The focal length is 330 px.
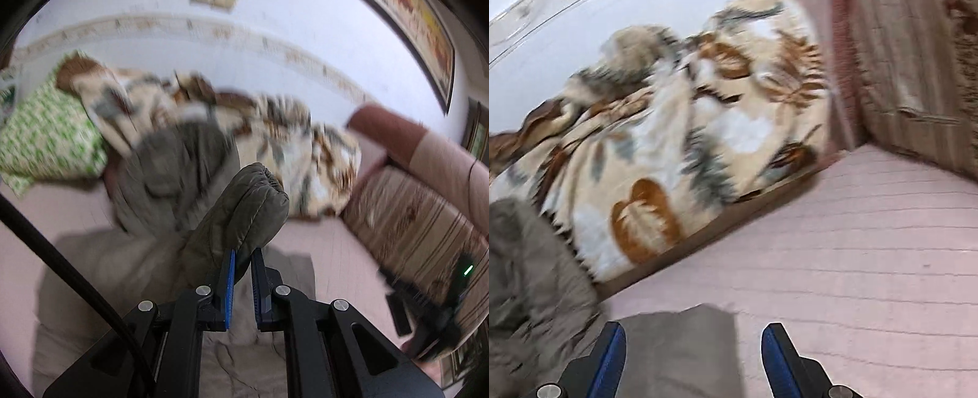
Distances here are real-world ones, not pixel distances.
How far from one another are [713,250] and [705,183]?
0.106 metres

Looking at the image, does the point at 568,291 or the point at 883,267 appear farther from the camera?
the point at 568,291

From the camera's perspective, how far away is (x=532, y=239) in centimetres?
37.3

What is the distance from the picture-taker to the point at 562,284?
1.222ft

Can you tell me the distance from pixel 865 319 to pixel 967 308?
106 mm

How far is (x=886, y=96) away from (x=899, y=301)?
1.072 feet

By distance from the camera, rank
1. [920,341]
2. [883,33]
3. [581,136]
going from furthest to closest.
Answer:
[581,136]
[883,33]
[920,341]

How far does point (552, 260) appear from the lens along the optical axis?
37.5 centimetres

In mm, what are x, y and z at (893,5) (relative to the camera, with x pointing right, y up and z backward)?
(237, 285, -374)

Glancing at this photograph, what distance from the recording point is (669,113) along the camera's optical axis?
19.16 inches

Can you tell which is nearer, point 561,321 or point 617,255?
point 561,321

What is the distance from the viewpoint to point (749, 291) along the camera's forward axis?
38.0 centimetres

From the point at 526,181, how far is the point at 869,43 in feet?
2.018

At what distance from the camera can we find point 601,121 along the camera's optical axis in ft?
1.745

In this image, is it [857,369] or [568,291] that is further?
[568,291]

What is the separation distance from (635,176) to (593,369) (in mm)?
412

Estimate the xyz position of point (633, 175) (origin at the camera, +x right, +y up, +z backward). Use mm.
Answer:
(-146, 38, -469)

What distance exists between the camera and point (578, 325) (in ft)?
1.179

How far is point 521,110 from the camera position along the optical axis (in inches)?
25.15

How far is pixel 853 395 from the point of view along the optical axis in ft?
0.229

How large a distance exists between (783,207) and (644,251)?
0.732ft

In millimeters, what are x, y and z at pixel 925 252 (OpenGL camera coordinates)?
(213, -50, -314)

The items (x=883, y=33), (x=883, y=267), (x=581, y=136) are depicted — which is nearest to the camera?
(x=883, y=267)
